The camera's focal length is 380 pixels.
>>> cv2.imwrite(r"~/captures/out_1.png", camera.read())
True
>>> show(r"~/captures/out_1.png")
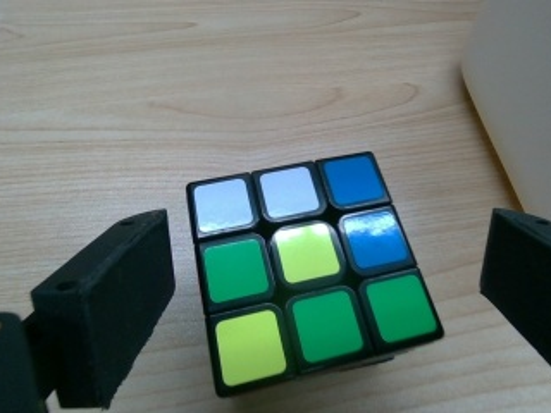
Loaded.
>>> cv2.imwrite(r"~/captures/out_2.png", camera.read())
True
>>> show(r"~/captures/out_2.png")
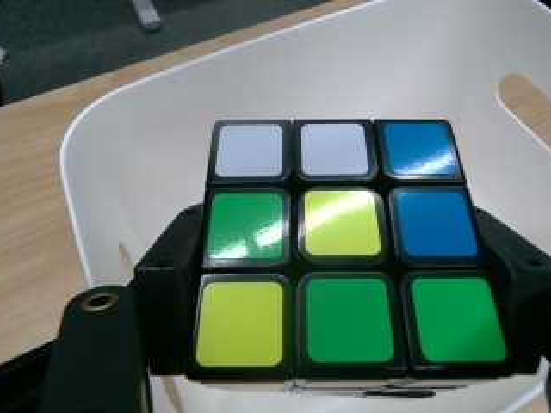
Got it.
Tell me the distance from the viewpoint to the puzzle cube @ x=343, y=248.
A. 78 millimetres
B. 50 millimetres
A. 78 millimetres
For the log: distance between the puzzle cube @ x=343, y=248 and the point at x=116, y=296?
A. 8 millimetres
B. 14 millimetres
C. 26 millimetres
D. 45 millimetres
D. 45 millimetres
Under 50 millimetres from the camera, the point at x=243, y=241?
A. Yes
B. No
B. No
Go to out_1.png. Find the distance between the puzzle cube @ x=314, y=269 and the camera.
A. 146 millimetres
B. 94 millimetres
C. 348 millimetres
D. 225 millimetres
B. 94 millimetres
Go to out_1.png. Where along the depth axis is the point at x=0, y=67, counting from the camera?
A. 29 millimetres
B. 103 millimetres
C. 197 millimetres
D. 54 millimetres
C. 197 millimetres
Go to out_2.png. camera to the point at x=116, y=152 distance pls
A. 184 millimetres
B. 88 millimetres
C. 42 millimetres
A. 184 millimetres
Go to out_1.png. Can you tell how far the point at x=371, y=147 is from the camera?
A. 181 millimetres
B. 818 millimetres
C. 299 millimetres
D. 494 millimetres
A. 181 millimetres
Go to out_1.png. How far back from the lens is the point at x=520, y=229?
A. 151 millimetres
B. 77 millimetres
B. 77 millimetres
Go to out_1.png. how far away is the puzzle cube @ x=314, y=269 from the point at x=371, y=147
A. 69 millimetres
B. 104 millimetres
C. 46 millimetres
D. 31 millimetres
B. 104 millimetres
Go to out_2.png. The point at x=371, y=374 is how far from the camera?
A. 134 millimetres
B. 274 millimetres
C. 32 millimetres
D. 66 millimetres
D. 66 millimetres
